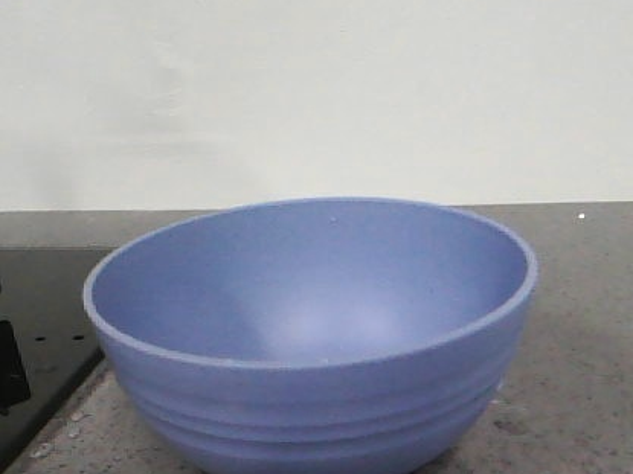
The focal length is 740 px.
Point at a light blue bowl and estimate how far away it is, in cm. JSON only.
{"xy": [310, 345], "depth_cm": 32.2}
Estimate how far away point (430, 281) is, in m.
0.30
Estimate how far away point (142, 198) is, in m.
0.58
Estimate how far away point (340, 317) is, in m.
0.32
